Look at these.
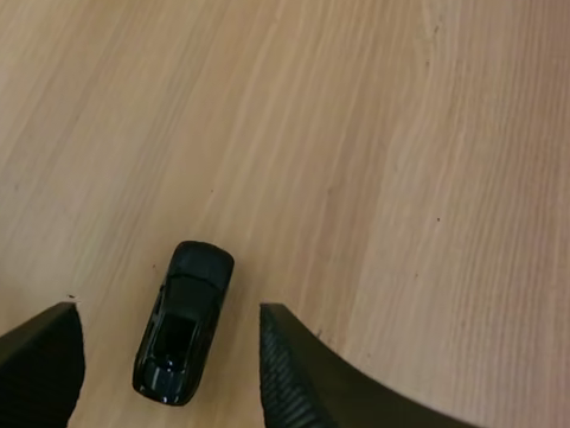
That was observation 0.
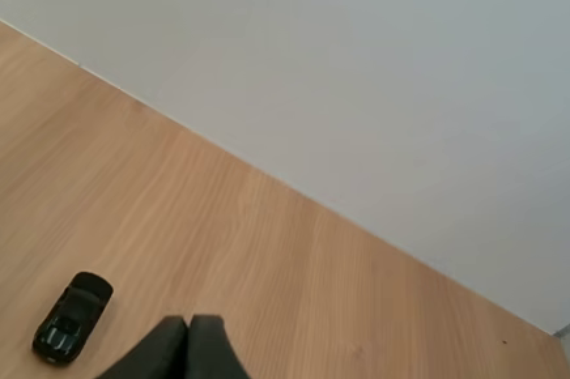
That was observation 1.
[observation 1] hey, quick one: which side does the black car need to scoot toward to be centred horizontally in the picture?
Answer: Right
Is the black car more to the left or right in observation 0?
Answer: Left
